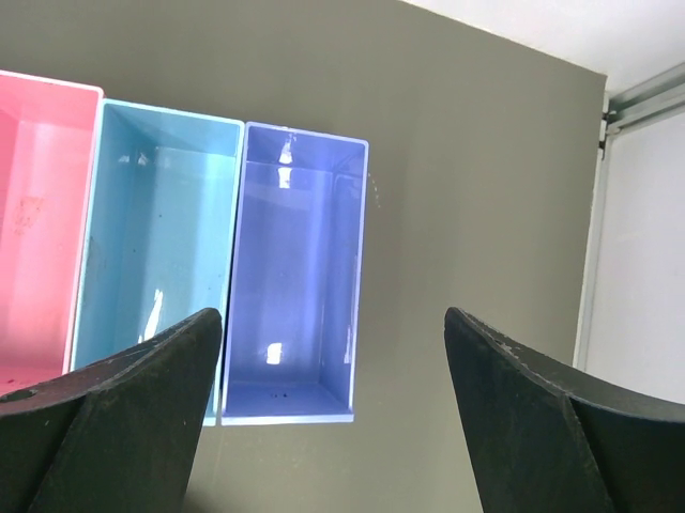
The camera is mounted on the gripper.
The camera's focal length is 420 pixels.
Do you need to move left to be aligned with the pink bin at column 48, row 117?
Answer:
Yes.
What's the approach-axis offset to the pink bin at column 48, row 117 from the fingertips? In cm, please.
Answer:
16 centimeters.
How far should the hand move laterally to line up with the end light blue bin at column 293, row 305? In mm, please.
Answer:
32 millimeters left.
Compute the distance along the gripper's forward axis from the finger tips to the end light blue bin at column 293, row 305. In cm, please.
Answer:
9 centimeters.
